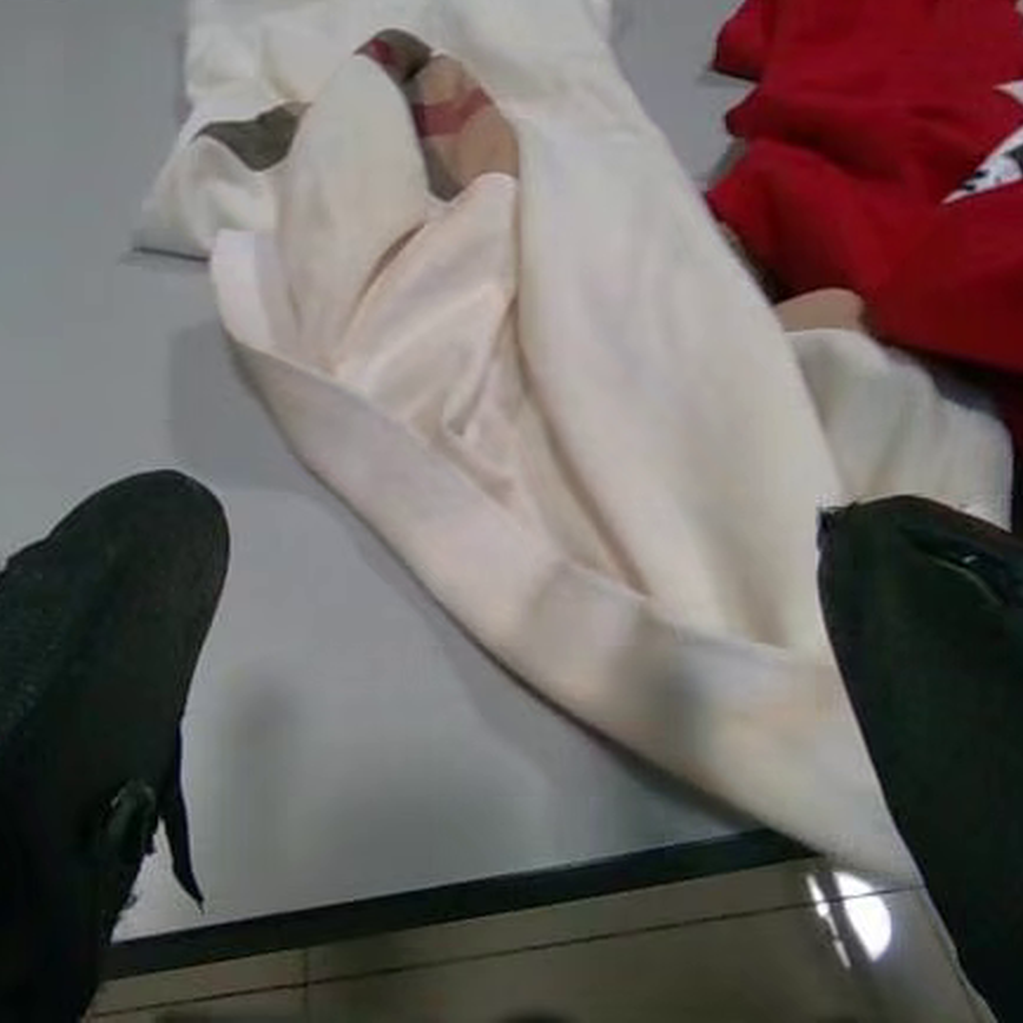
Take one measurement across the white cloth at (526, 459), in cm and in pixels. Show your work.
Physical span ≈ 12.1 cm
Edge pixels: (409, 564), (742, 267)
Span in pixels = √((742 − 409)² + (564 − 267)²) = 446 px
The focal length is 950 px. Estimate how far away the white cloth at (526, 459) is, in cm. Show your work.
Distance = focal length × physical span ÷ span in pixels = 950 × 12.1 ÷ 446 = 25.8 cm
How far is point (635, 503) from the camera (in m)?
0.217
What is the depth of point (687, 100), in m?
0.438
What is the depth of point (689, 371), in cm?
23.6
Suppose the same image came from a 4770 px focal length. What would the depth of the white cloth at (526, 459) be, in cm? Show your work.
Distance = focal length × physical span ÷ span in pixels = 4770 × 12.1 ÷ 446 = 129.4 cm
